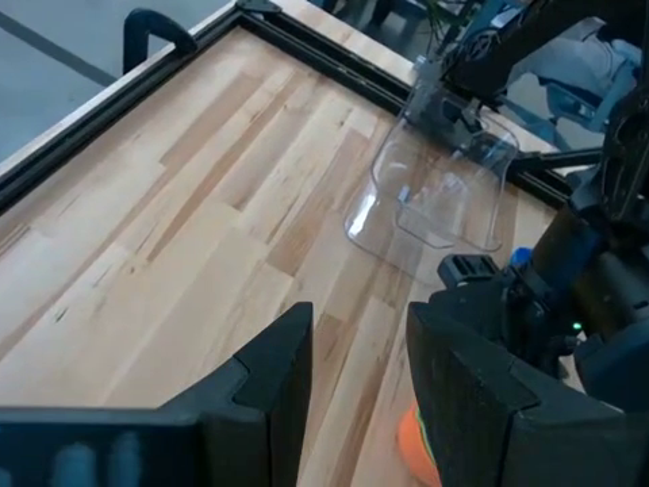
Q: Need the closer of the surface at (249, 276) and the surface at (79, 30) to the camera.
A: Closer: the surface at (249, 276)
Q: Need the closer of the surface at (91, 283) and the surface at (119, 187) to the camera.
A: Closer: the surface at (91, 283)
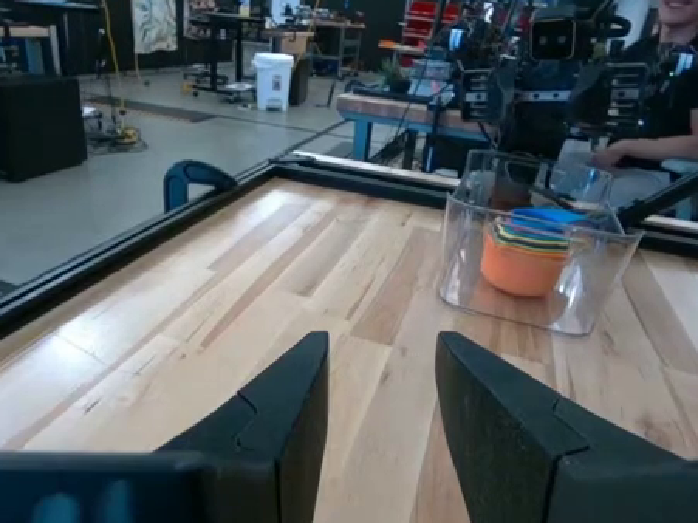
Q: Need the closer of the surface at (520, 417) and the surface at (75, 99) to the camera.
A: Closer: the surface at (520, 417)
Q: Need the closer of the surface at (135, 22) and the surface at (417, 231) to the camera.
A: Closer: the surface at (417, 231)
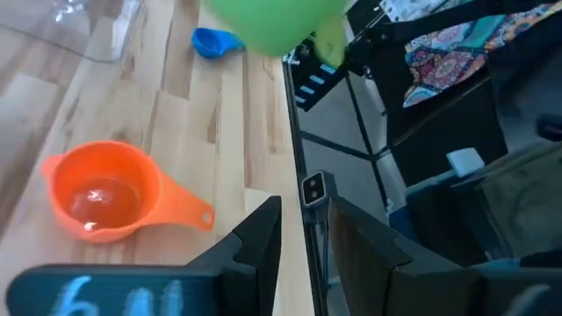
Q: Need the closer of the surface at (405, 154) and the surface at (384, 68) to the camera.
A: Closer: the surface at (405, 154)
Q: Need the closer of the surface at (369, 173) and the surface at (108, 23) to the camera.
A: Closer: the surface at (108, 23)
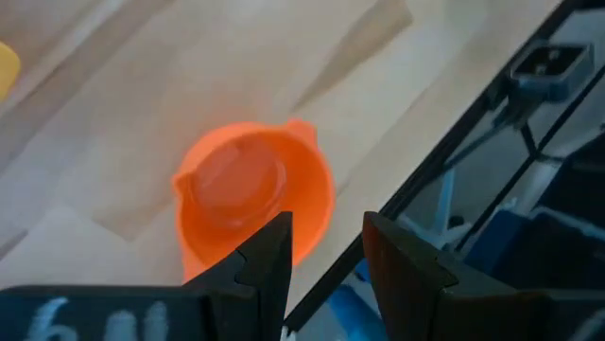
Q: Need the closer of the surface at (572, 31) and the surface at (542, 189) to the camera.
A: Closer: the surface at (572, 31)
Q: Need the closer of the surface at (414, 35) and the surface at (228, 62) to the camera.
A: Closer: the surface at (228, 62)
